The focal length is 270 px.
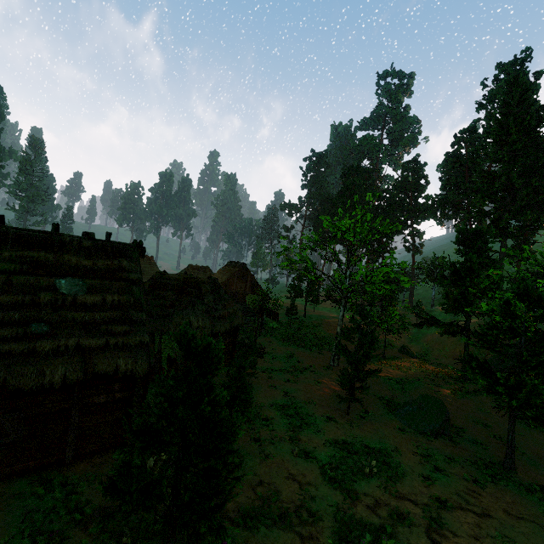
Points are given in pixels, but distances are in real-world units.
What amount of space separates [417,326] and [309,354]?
10.3 m

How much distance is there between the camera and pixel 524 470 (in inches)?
496

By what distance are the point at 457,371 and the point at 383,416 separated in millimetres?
5144

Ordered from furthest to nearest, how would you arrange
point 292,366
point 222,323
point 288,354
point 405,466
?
point 288,354
point 292,366
point 222,323
point 405,466

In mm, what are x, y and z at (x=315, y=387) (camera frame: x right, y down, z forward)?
(3153, 8297, 19594)

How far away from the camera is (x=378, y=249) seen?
83.9ft

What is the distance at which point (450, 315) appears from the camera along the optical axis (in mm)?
40344

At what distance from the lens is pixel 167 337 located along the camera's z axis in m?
16.3

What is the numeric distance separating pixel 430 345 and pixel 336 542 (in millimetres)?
30035

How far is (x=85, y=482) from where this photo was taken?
28.8ft

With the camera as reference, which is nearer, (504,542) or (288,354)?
(504,542)

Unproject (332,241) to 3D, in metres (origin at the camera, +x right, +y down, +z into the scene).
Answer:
(4.73, -2.35, 21.17)

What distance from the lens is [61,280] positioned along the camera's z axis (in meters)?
10.4

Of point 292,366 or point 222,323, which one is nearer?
point 222,323

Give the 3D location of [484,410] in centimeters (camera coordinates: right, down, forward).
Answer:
(1418, 920, 1811)

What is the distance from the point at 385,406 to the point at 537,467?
276 inches

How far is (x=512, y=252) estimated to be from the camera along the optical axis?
16594mm

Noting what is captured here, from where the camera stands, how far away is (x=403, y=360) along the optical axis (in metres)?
27.4

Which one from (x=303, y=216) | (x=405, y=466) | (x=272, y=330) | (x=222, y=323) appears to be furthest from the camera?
(x=303, y=216)

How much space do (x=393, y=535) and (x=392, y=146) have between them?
82.8 meters

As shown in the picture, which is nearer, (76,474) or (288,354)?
(76,474)

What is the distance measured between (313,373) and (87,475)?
16.0 m

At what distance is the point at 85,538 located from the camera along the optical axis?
7.32 metres
